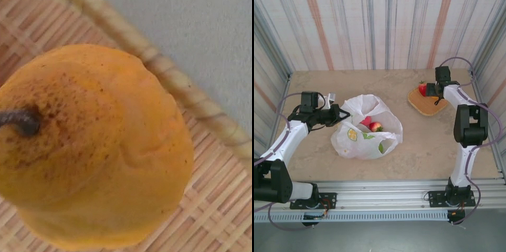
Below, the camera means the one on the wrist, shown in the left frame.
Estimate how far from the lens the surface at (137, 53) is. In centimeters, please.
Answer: Approximately 15.3 centimetres
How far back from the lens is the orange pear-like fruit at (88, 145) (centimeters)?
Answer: Approximately 8.1 centimetres
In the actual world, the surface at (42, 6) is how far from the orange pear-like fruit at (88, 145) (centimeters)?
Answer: Approximately 9.7 centimetres
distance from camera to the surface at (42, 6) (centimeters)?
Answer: Approximately 15.6 centimetres
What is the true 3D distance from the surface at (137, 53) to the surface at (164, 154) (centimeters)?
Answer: Approximately 5.9 centimetres
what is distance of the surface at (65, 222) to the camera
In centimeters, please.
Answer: Approximately 10.3 centimetres
